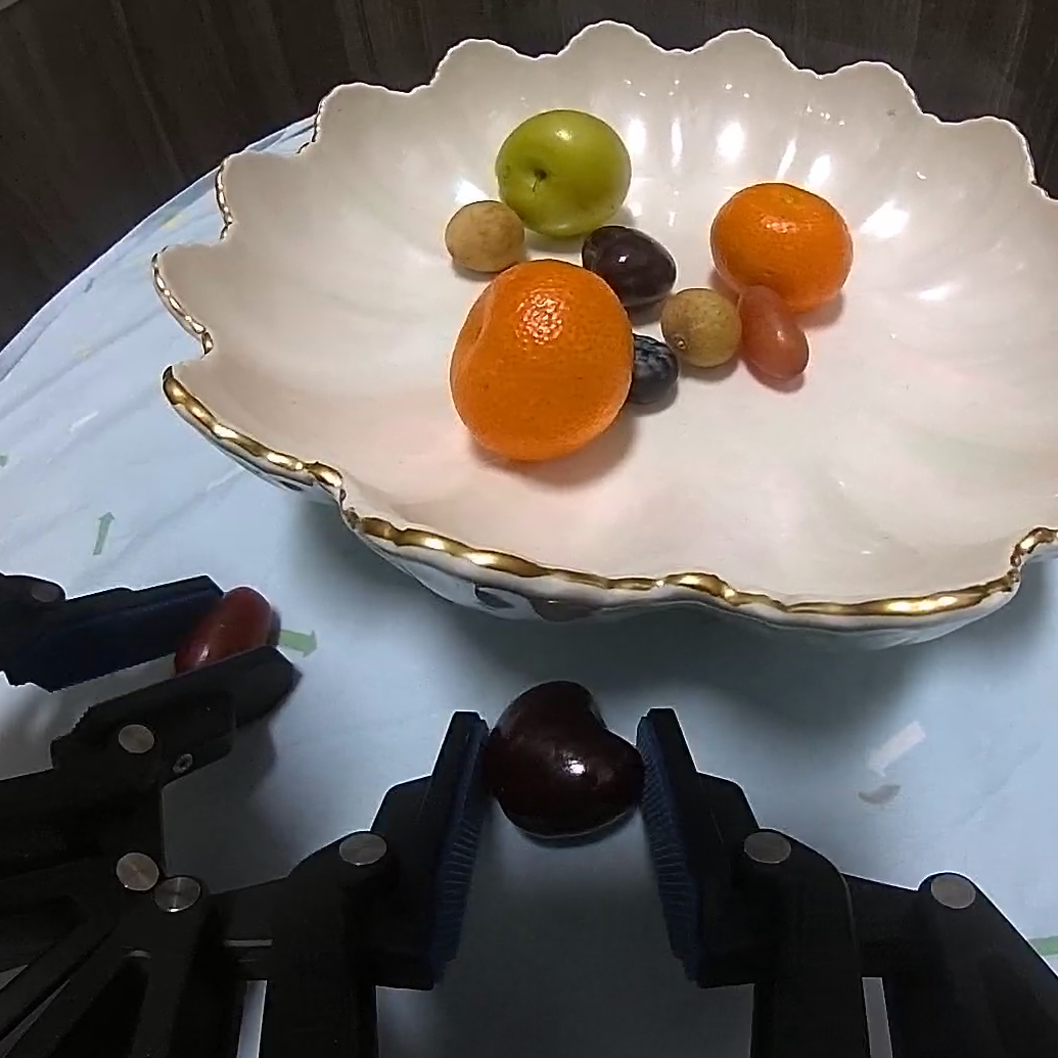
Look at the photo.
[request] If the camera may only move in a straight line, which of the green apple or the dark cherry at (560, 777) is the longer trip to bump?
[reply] The green apple.
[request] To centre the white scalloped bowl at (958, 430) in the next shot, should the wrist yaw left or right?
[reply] Right.
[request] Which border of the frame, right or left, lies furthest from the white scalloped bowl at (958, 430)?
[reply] Left.
